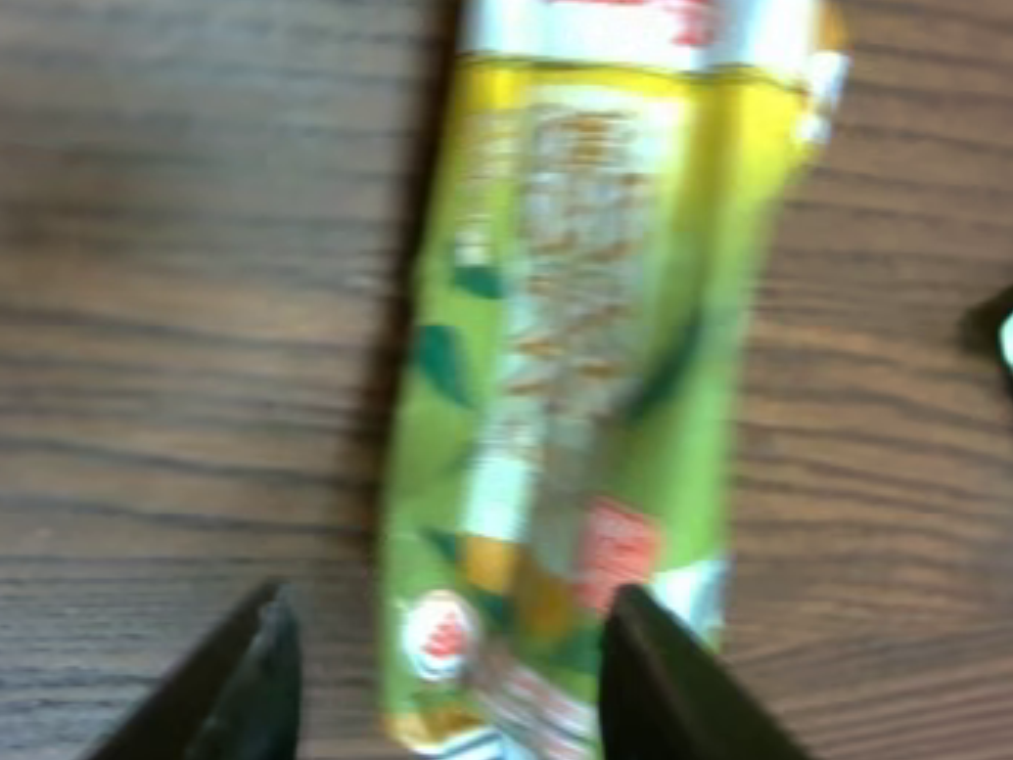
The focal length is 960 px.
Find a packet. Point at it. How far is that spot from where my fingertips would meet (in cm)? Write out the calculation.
Where the fingertips would meet: at (444, 636), depth ~ 9.5 cm
Packet: at (653, 66), depth ~ 14.6 cm
Ahead = object depth - fingertip depth = 14.6 - 9.5 = 5.1 cm
Right of the fingertips ~ 3.2 cm
Down from the fingertips ~ -6.9 cm
Total distance = sqrt(ahead**2 + right**2 + down**2) = sqrt(5.1**2 + 3.2**2 + (-6.9)**2) = 9.2 cm
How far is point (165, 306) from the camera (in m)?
0.16
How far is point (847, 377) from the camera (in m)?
0.21
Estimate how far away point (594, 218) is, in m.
0.15
